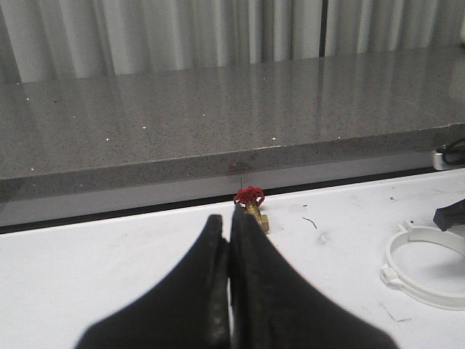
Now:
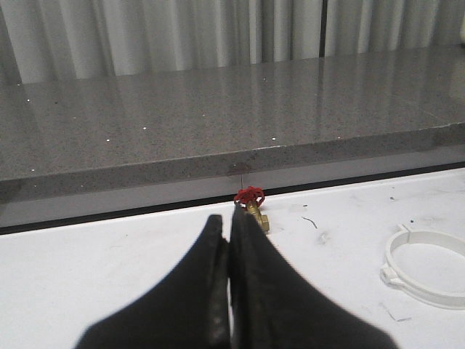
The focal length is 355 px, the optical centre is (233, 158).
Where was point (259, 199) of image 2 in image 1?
[258, 199]
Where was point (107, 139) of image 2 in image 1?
[107, 139]
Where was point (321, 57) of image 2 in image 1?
[321, 57]
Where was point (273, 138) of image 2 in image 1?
[273, 138]
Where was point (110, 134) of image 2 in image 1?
[109, 134]
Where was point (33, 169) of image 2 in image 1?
[32, 168]
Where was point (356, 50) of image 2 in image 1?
[356, 50]
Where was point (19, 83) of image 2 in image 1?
[19, 82]
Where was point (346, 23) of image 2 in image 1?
[346, 23]
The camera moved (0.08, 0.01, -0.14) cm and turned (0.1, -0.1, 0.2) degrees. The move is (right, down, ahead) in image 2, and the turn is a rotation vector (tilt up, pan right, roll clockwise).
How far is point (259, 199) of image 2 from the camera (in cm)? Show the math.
In image 1: (258, 199)
Lens distortion: small
Corrected for the turn = (258, 199) rotated by (-0.1, 0.1, -0.2) degrees = (259, 200)
Parallax in y = 200 − 199 = 1 px, too small to triangulate
Depth ≈ 61.7 cm
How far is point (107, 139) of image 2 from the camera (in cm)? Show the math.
In image 1: (107, 139)
Lens distortion: small
Corrected for the turn = (107, 139) rotated by (-0.1, 0.1, -0.2) degrees = (108, 140)
Parallax in x = 108 − 107 = 1 px, too small to triangulate
Depth ≈ 66.6 cm
